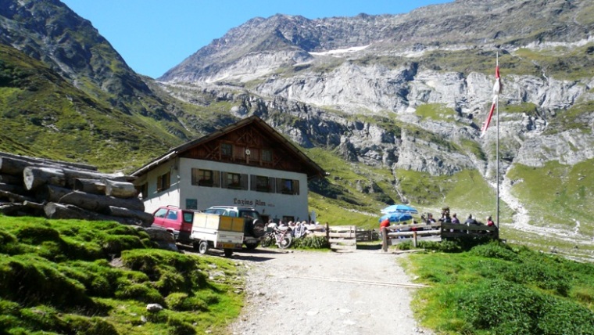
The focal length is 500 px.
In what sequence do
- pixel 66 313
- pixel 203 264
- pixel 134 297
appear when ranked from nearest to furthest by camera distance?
1. pixel 66 313
2. pixel 134 297
3. pixel 203 264

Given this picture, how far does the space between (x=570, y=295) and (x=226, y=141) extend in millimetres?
28906

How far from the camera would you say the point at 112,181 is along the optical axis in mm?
20359

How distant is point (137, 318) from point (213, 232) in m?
13.1

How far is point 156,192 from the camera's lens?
42.1m

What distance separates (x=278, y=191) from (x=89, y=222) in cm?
2896

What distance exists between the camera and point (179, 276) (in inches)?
551

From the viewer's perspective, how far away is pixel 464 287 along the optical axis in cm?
1492

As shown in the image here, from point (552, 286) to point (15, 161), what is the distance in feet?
67.6

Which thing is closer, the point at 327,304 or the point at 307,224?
the point at 327,304

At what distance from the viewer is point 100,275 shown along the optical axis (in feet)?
39.3

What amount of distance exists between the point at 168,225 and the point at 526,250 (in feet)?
67.1

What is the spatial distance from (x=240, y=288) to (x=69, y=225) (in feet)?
18.2

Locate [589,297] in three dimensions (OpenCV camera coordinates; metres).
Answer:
(10.80, 4.80, 18.39)

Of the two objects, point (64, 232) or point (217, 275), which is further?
point (217, 275)

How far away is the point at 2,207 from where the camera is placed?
1566cm

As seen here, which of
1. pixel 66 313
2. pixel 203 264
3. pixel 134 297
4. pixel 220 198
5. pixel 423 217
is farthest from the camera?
pixel 220 198

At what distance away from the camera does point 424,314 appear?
13.8 meters

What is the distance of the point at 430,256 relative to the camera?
24.1m

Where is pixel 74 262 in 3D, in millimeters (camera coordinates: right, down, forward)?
(-5418, 2314, 12141)

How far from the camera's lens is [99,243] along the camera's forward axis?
13.9 m

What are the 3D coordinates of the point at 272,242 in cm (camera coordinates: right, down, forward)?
(-163, 495, 3303)

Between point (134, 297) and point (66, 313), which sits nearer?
point (66, 313)
